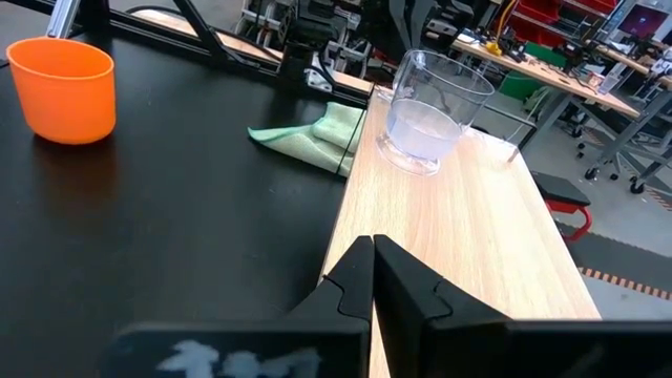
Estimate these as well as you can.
At its longest, the orange handled mug measures roughly 115 millimeters.
The picture puts the light green cloth near 313,142 at a depth of 538 millimeters.
